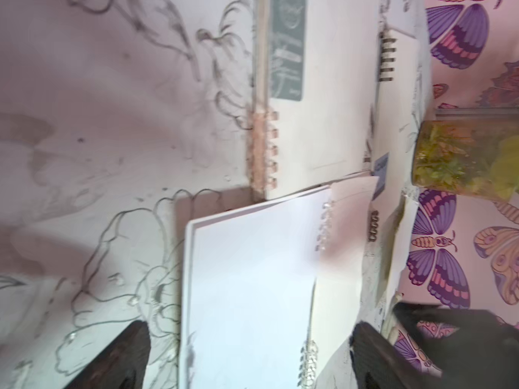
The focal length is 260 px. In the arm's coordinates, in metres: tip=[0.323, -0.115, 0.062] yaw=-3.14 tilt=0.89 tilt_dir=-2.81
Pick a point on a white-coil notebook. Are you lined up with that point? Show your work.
White-coil notebook: at (273, 257)
Going straight down, the gripper lands at: (173, 284)
Offset right in the image ≈ 0.076 m
Offset up in the image ≈ -0.012 m (measured parallel to the ground, though from here the point appears above the landing spot)
Image right, in the arm's axes = (cos(yaw), sin(yaw)) = (cos(-3.14), sin(-3.14)) = (-1.000, -0.002)
Image up, in the arm's axes = (-sin(yaw), cos(yaw)) = (0.002, -1.000)
Move = offset right * image right + offset up * image up = 0.076 * (-1.000, -0.002) + (-0.012) * (0.002, -1.000) = (-0.076, 0.012) m
New position = tip + move = (0.323, -0.115) + (-0.076, 0.012) = (0.247, -0.103) m
Length of the move = sqrt((-0.076)^2 + 0.012^2) = 0.077 m
Lined up (within 0.02 m)? 0.077 >= 0.02, so no
